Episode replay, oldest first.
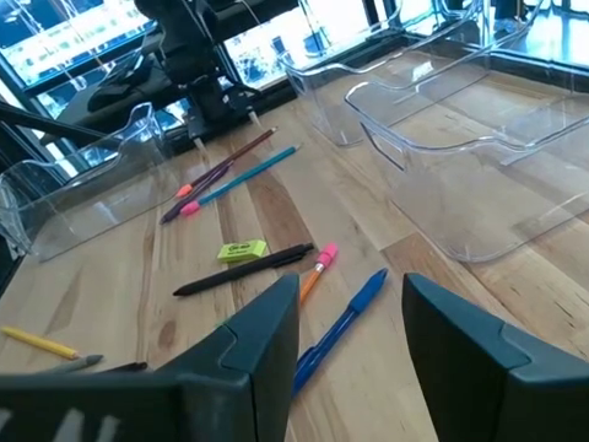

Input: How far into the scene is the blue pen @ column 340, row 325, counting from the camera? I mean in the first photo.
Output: 281 millimetres.
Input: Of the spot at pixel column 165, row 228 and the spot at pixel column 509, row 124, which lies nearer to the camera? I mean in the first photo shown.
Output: The spot at pixel column 509, row 124.
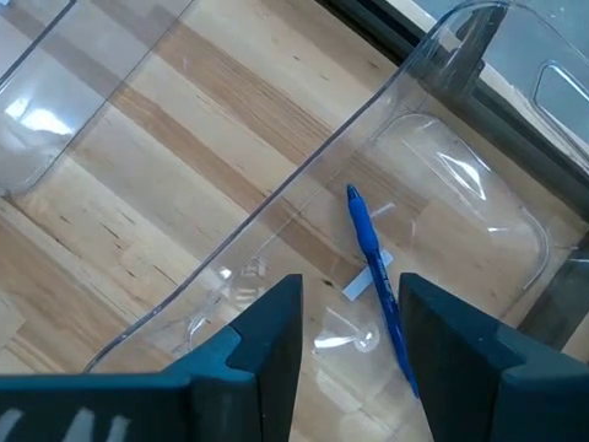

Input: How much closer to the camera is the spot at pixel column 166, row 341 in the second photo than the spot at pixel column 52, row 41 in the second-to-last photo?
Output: 2593 millimetres.
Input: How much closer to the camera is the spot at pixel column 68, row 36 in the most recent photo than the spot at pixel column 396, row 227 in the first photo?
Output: 79 millimetres.
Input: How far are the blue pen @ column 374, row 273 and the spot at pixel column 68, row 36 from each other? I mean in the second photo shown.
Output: 253 millimetres.
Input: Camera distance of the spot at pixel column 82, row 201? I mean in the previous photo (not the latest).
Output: 561 millimetres.
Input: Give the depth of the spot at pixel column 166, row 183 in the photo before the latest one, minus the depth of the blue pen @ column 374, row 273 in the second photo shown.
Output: 332 millimetres.
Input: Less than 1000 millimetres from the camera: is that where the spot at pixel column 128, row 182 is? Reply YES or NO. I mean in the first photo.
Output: YES.
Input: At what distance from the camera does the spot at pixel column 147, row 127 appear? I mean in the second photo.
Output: 265 millimetres.
